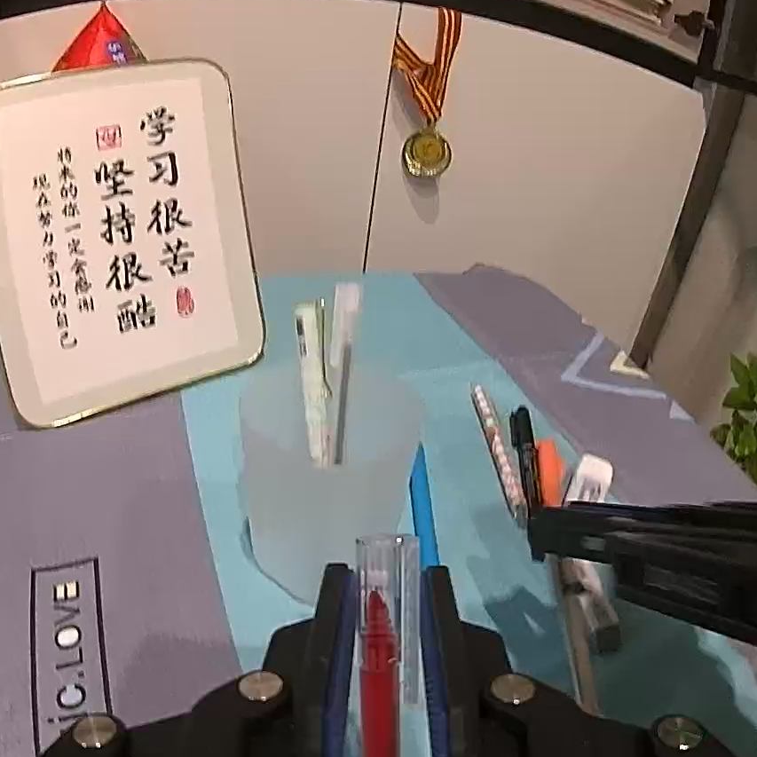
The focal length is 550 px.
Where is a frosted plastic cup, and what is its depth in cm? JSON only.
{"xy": [309, 516], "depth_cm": 21.2}
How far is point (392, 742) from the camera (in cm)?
11.2
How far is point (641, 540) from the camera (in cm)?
14.4
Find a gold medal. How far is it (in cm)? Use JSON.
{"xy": [427, 156], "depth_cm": 61.8}
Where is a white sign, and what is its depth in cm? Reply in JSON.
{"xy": [112, 220], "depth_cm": 30.4}
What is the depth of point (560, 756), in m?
0.064
